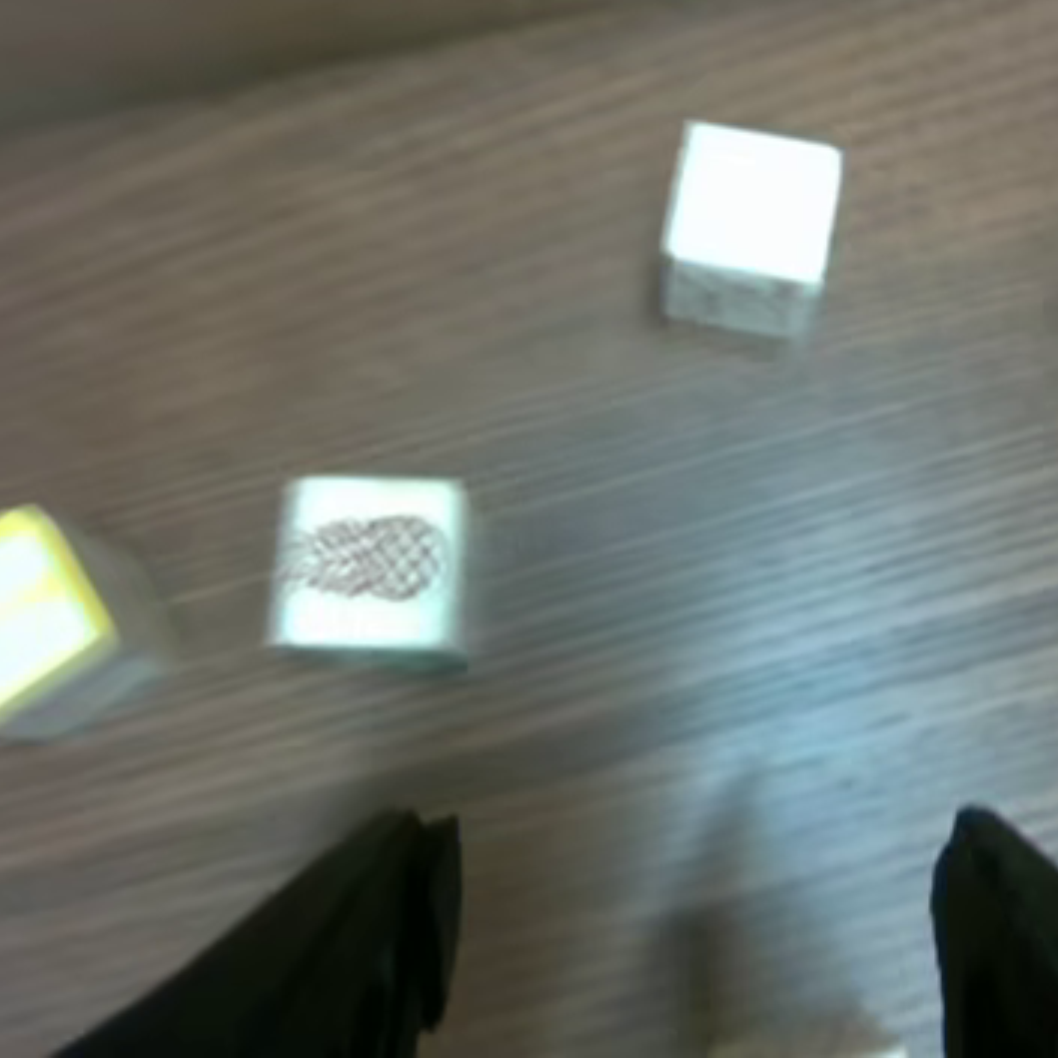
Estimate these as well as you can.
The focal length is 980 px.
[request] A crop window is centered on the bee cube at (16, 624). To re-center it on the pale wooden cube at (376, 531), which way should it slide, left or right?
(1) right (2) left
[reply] 1
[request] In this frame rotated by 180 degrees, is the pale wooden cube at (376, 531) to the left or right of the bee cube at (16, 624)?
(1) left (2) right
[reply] 1
